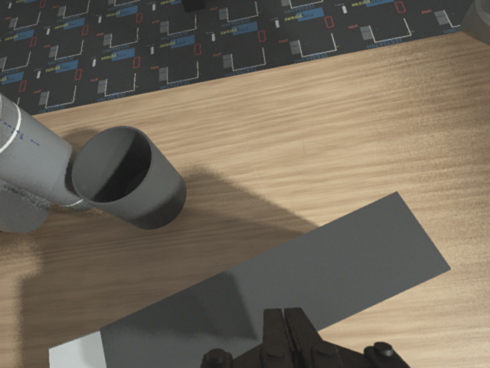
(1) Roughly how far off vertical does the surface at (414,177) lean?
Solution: 90°
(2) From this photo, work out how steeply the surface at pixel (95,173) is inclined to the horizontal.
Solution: 90°
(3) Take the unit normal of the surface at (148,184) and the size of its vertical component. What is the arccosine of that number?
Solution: 89°
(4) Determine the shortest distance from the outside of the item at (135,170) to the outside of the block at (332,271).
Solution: 8.8 cm
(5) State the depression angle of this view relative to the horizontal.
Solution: 65°
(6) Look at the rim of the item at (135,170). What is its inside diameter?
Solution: 6.4 cm
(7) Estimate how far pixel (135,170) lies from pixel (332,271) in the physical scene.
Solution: 23.6 cm
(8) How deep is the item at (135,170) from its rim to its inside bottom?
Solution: 7.3 cm
